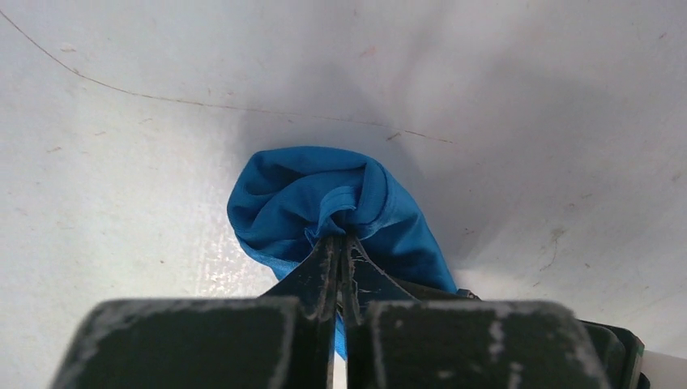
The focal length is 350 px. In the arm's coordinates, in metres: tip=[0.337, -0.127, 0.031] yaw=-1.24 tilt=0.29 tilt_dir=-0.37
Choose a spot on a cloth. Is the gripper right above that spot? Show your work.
Cloth: pixel (313, 192)
Spot straight below the gripper: (333, 206)
Offset right in the picture ≈ -0.011 m
Offset up in the picture ≈ 0.024 m
Picture right, in the arm's axes = (cos(yaw), sin(yaw)) = (cos(-1.24), sin(-1.24)) = (0.325, -0.946)
Picture up, in the arm's axes = (-sin(yaw), cos(yaw)) = (0.946, 0.325)
Move = offset right * picture right + offset up * picture up = -0.011 * (0.325, -0.946) + 0.024 * (0.946, 0.325) = (0.019, 0.018) m
New position = tip + move = (0.337, -0.127) + (0.019, 0.018) = (0.356, -0.109) m
Distance to move = sqrt(0.019^2 + 0.018^2) = 0.026 m
Lined up (within 0.02 m)? 0.026 >= 0.02, so no
